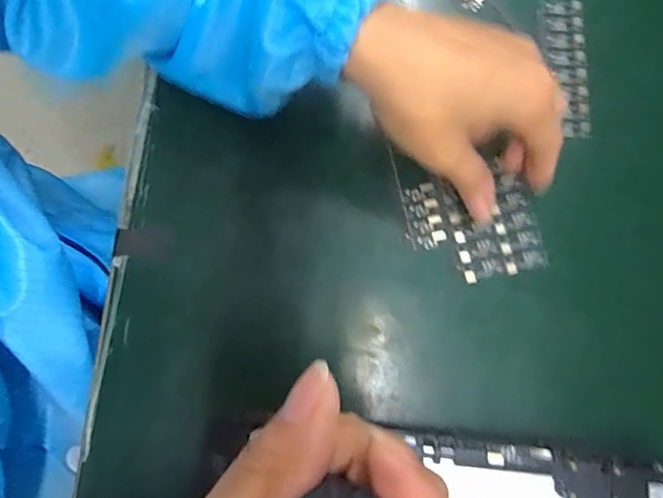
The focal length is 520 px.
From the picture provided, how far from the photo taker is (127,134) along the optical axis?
85.8 centimetres

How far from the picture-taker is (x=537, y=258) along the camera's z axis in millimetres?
306

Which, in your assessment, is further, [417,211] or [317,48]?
[417,211]

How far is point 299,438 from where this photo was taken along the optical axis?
13.3cm

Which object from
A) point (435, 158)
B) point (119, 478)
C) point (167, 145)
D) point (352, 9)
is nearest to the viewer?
point (352, 9)

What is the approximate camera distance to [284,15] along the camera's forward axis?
0.210 meters

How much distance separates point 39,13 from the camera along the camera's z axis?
269 mm

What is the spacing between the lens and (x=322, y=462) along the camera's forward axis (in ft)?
0.435

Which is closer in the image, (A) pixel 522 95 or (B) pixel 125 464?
(A) pixel 522 95

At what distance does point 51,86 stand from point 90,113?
66mm

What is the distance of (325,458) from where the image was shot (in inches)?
5.24

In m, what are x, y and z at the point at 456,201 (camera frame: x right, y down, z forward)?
(0.075, -0.029, 0.313)

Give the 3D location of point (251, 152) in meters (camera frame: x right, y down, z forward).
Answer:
(-0.051, -0.062, 0.336)

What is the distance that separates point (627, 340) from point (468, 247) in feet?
0.374

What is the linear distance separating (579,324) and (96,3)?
32.6 cm

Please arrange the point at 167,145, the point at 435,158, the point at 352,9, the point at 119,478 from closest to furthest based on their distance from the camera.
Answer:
the point at 352,9 < the point at 435,158 < the point at 119,478 < the point at 167,145

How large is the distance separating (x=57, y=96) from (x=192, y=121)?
0.616m

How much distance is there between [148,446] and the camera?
0.295m

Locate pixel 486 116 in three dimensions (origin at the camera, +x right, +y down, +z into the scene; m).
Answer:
(0.071, -0.061, 0.240)

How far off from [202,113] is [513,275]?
21.6 centimetres

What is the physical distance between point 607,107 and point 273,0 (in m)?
0.242

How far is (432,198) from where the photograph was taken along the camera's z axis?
12.23 inches

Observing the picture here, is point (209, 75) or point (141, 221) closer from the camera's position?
point (209, 75)
